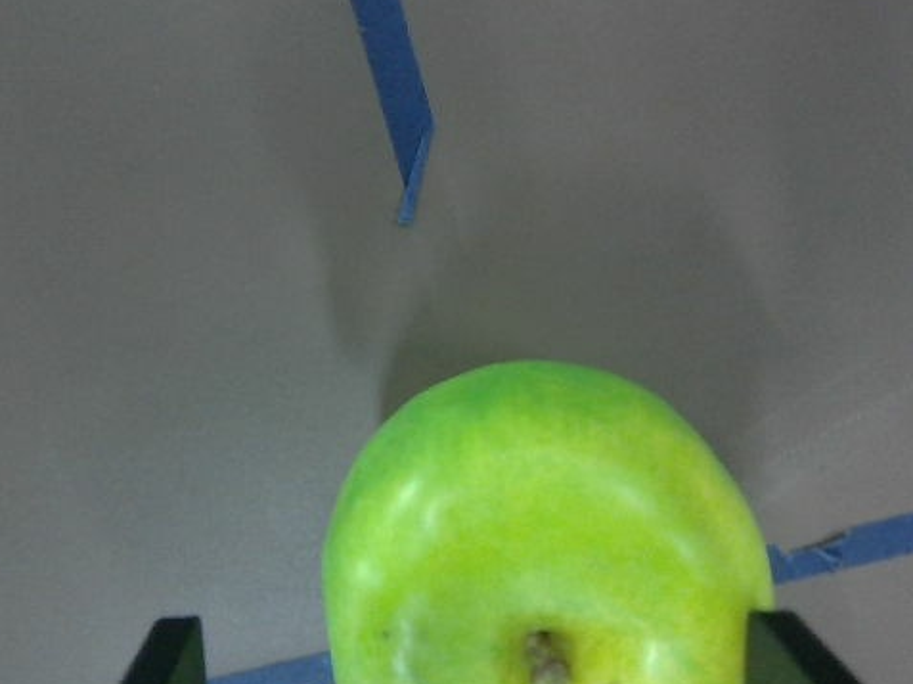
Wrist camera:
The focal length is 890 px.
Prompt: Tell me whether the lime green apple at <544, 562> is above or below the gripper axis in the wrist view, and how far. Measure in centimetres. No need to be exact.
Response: Up 2 centimetres.

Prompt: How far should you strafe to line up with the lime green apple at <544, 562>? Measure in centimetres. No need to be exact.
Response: Right 1 centimetre.

